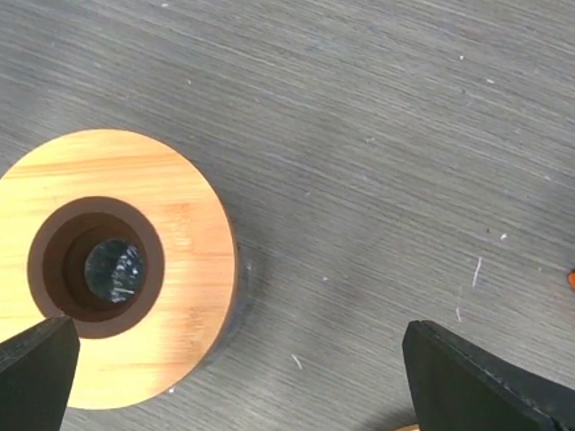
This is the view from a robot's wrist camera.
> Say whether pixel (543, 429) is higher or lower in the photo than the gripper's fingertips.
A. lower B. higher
A
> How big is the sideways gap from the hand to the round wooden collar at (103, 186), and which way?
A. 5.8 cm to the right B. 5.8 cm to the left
B
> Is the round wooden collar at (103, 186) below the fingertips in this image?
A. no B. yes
A
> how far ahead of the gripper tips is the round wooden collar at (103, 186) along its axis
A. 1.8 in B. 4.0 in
B
